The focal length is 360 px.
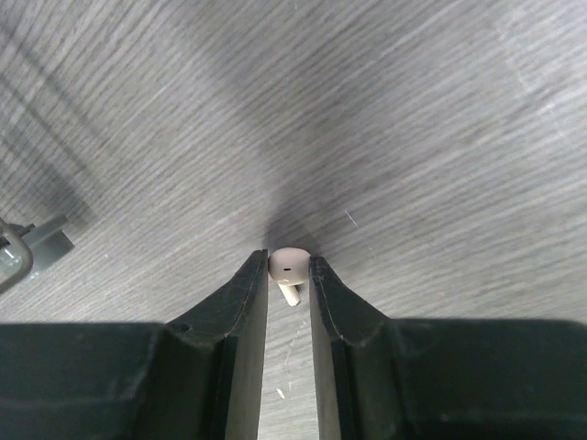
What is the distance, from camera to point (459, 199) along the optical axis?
12.4 cm

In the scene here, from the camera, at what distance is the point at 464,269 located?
0.451 ft

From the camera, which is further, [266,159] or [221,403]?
[266,159]

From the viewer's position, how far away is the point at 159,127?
0.136 metres

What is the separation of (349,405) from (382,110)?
8.7 cm

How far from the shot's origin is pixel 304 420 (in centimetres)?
21.4

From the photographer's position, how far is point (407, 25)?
10.1cm

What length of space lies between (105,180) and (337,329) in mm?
128

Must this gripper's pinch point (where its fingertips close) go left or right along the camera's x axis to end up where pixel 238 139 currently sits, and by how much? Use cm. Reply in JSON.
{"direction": "left", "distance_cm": 1.8}

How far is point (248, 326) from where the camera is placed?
0.092 m

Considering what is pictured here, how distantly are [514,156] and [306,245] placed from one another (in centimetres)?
8.0

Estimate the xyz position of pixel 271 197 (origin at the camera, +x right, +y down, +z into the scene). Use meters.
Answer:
(-0.009, -0.009, 0.140)

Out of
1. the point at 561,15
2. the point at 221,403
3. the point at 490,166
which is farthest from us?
the point at 490,166

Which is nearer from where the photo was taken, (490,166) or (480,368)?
(480,368)

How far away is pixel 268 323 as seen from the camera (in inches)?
6.98

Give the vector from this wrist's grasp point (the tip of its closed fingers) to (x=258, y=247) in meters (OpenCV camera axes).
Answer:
(-0.013, -0.006, 0.005)

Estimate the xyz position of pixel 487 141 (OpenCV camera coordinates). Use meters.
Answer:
(0.061, -0.025, 0.112)

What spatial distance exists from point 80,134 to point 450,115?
0.459 ft

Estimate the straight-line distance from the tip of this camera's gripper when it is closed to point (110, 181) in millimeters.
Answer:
84

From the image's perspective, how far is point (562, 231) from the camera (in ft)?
0.399

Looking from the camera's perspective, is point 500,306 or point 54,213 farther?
point 54,213

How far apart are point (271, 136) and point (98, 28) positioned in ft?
0.226

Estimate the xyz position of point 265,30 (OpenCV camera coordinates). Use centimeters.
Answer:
(-0.9, -5.8, 11.0)

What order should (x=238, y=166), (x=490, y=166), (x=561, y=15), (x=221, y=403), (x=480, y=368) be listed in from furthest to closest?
(x=238, y=166), (x=490, y=166), (x=561, y=15), (x=221, y=403), (x=480, y=368)

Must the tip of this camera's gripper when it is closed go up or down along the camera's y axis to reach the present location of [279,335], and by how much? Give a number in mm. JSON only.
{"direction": "down", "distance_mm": 40}

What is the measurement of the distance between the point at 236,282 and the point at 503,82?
0.098 metres

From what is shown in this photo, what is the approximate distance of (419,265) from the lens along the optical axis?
141 millimetres
